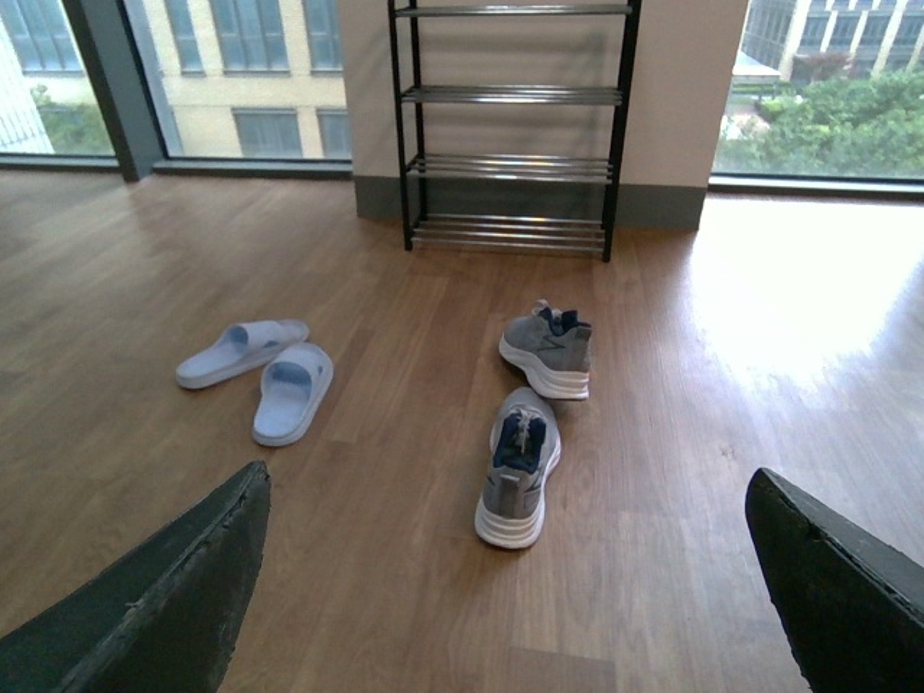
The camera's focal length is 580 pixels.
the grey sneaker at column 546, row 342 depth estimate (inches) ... 37.6
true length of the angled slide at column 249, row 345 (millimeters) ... 245
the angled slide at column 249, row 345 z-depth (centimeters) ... 103.2
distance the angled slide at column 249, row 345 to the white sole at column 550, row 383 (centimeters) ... 54.0
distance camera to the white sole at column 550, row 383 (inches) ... 36.3
